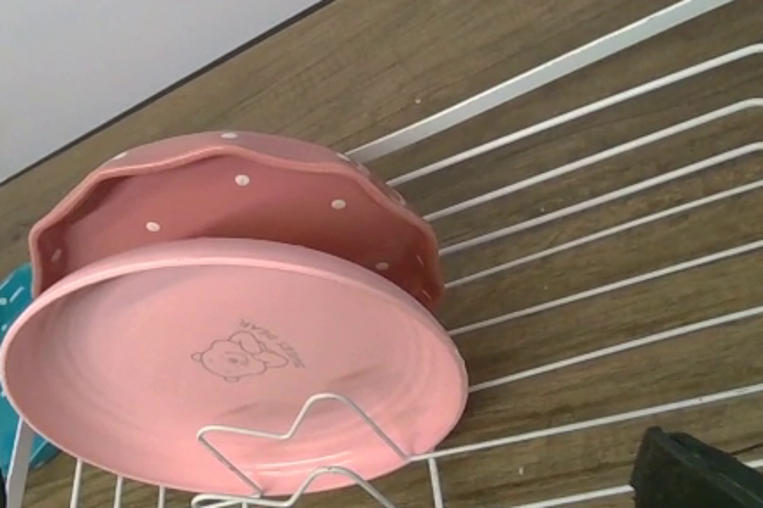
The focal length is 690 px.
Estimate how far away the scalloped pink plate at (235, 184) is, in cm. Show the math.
Real size ≈ 15.7 cm
Edges: (52, 209), (427, 223)
Apparent size = √((427 − 52)² + (223 − 209)²) = 375 px
Distance = focal length × real size / apparent size = 690 × 15.7 / 375 = 28.9 cm
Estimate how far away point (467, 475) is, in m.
0.340
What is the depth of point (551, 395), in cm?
33.9
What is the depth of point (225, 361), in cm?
31.4
